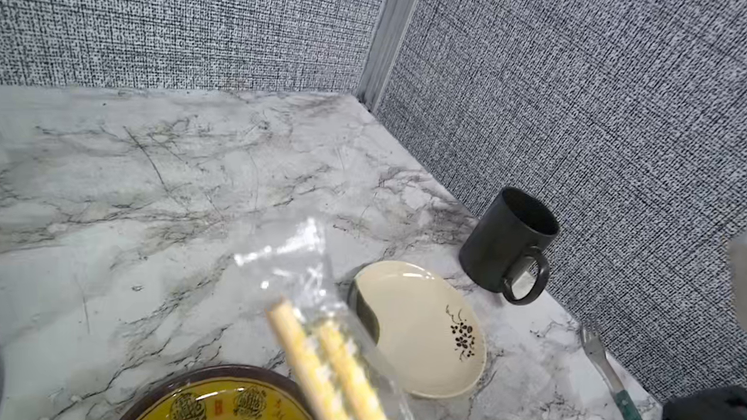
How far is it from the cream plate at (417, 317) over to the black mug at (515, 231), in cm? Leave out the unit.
14
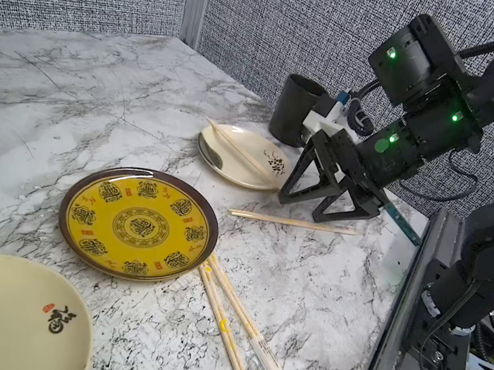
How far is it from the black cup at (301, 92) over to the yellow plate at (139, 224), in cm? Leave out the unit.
35
